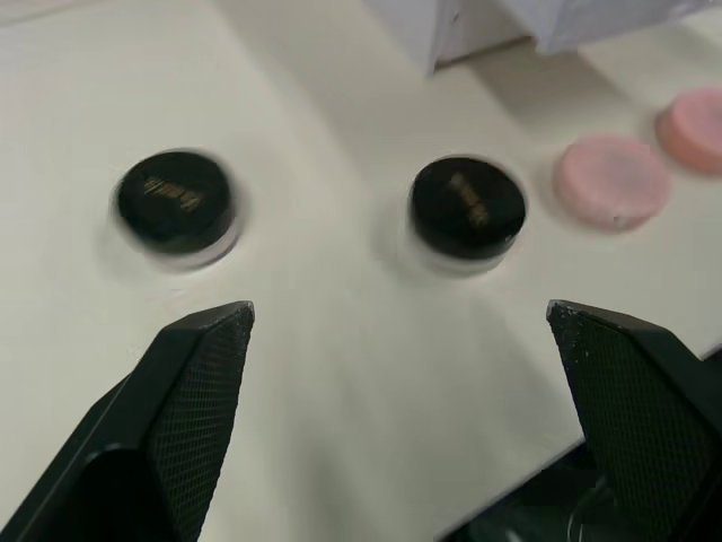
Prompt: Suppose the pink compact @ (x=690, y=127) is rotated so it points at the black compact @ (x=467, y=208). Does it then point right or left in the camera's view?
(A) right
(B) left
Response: B

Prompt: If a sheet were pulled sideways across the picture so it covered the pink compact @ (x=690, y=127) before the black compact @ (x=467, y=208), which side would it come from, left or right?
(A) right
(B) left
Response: A

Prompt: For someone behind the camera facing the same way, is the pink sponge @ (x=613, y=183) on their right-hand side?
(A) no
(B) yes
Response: B

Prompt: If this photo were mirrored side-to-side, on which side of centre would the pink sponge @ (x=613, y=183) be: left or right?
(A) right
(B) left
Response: B

